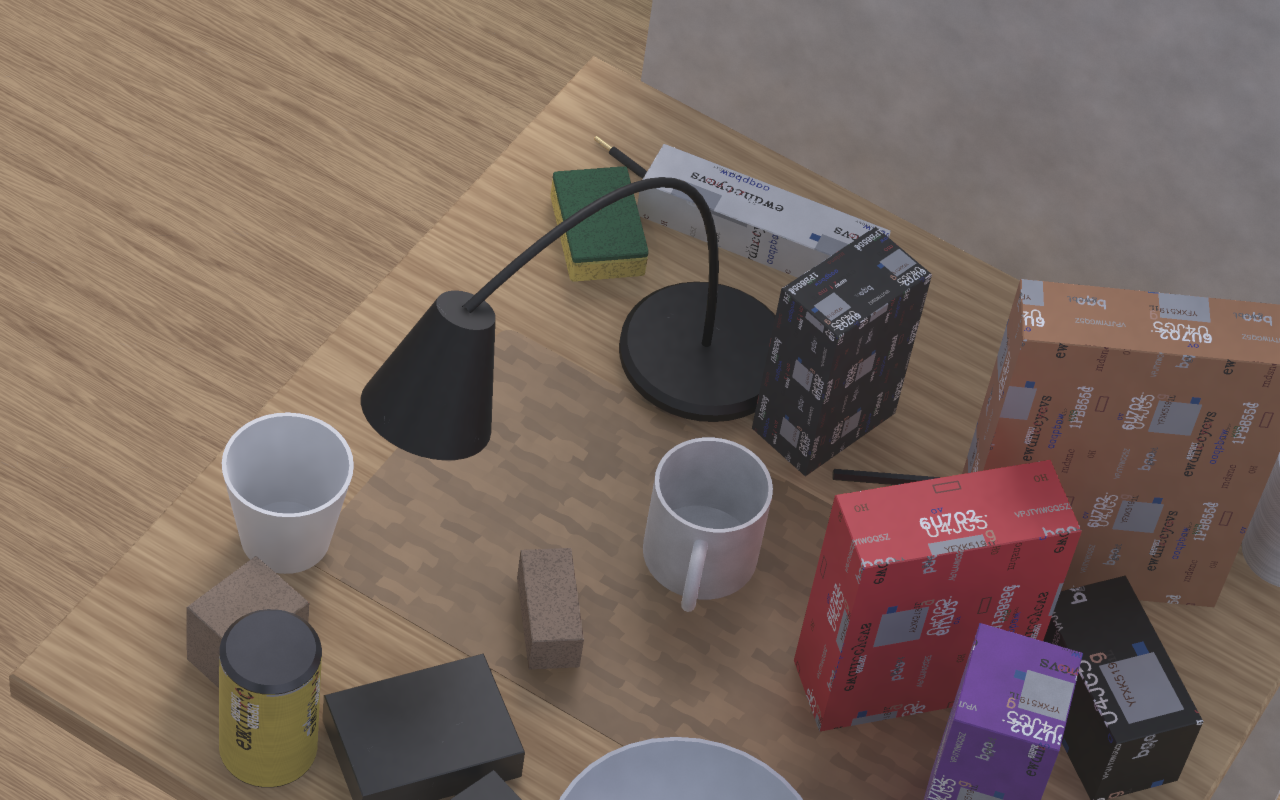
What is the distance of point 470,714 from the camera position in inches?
86.61

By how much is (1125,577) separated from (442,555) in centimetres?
48.0

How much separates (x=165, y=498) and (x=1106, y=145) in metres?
1.30

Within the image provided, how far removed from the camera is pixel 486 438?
2150 millimetres

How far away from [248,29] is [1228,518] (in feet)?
6.37

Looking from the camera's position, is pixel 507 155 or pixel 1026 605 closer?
pixel 1026 605

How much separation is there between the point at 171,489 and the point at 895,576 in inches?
59.81

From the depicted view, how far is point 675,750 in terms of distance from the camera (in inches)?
86.48

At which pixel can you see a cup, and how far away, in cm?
(287, 488), 232.0 cm

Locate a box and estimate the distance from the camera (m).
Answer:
[1121,693], 2.211 m

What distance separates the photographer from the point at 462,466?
2369 millimetres

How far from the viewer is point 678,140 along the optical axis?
2594 mm

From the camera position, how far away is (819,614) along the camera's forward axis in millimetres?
2215

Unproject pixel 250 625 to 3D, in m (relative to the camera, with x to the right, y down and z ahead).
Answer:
(-0.253, 0.146, 2.119)

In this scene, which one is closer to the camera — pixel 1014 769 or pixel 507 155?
pixel 1014 769

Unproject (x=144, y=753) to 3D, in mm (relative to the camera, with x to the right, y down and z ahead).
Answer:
(-333, 237, 2193)

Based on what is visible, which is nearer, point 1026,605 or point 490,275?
point 1026,605

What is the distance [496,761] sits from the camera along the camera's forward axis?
7.159 feet

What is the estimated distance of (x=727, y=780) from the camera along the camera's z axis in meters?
2.20
